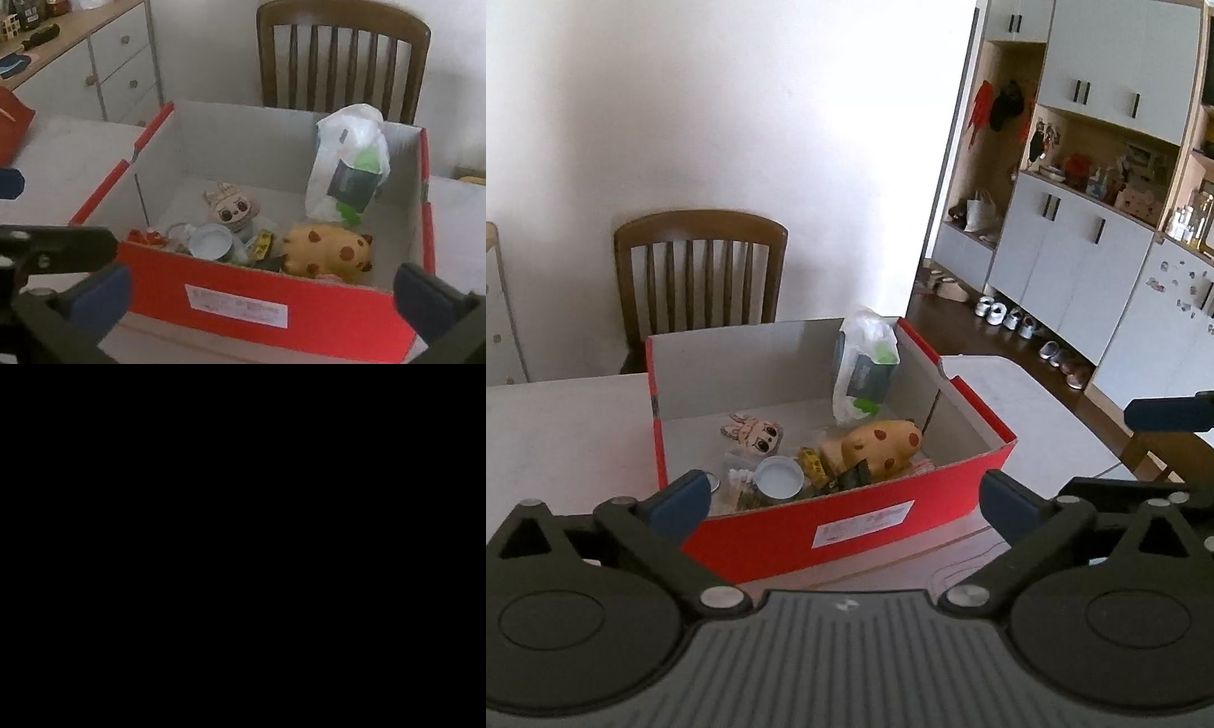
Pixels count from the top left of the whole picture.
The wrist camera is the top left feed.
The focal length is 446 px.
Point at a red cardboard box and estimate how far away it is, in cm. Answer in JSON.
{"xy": [275, 315], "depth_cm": 31.8}
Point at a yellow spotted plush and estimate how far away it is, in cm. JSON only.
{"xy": [329, 249], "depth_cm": 35.3}
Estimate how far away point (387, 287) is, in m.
0.402
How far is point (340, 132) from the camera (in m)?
0.389
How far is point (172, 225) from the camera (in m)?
0.478
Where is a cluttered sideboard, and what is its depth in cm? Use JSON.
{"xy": [59, 37], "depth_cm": 94.0}
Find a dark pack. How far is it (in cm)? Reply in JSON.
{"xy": [349, 162], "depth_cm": 38.6}
